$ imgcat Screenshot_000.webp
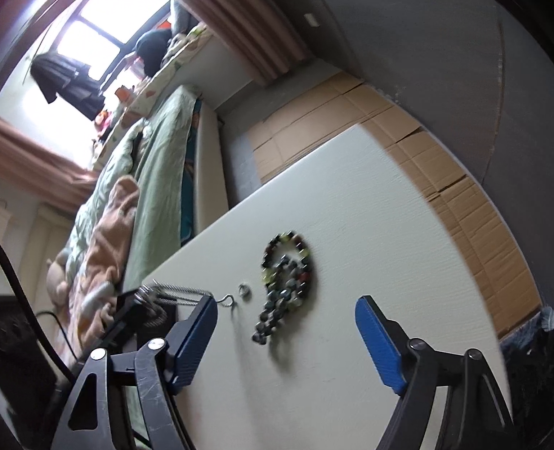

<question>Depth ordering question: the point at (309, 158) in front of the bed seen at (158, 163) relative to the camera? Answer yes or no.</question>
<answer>yes</answer>
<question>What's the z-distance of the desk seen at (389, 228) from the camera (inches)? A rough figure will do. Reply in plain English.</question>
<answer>The estimated depth of the desk seen at (389, 228) from the camera is 6 inches.</answer>
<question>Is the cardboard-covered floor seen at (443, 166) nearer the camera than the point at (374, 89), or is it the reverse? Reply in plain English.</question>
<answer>For the cardboard-covered floor seen at (443, 166) versus the point at (374, 89), closer to the camera is the cardboard-covered floor seen at (443, 166).</answer>
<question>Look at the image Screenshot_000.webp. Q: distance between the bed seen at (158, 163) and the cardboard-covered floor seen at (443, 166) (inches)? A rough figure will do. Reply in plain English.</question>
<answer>Straight-line distance, the bed seen at (158, 163) to the cardboard-covered floor seen at (443, 166): 36 inches.</answer>
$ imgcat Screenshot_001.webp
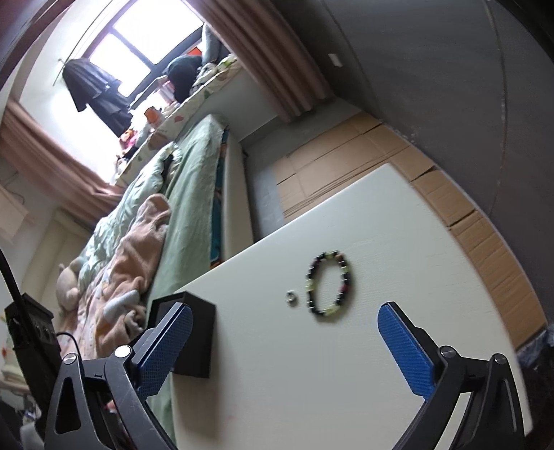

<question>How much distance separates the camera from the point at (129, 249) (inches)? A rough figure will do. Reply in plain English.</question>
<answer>In camera coordinates, the point at (129, 249) has a depth of 20 inches.</answer>
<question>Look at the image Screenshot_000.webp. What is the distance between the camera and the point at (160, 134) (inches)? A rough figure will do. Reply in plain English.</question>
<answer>The range from the camera to the point at (160, 134) is 31 inches.</answer>
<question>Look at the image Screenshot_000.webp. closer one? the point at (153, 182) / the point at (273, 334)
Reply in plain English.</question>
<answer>Of the point at (153, 182) and the point at (273, 334), the shallower in depth is the point at (273, 334).</answer>
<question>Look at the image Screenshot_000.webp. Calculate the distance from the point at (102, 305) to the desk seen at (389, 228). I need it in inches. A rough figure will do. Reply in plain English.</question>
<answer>The real-world distance between the point at (102, 305) and the desk seen at (389, 228) is approximately 22 inches.</answer>
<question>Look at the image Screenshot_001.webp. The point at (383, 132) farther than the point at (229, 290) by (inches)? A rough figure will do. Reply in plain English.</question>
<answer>The depth of the point at (383, 132) exceeds that of the point at (229, 290) by 25 inches.</answer>
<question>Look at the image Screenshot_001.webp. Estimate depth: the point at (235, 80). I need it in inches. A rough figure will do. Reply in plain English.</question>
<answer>The estimated depth of the point at (235, 80) from the camera is 52 inches.</answer>
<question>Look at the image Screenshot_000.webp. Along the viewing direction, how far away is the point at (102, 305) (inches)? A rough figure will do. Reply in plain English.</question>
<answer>The point at (102, 305) appears at a camera distance of 14 inches.</answer>
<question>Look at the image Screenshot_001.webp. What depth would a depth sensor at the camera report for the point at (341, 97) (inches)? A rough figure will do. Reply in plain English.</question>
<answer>The depth of the point at (341, 97) is 54 inches.</answer>
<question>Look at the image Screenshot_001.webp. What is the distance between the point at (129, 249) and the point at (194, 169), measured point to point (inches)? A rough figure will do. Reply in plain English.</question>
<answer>The point at (129, 249) and the point at (194, 169) are 16 inches apart.</answer>
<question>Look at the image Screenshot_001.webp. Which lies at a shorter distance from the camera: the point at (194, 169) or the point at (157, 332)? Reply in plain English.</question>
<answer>Of the point at (194, 169) and the point at (157, 332), the one in front from the camera's view is the point at (157, 332).</answer>
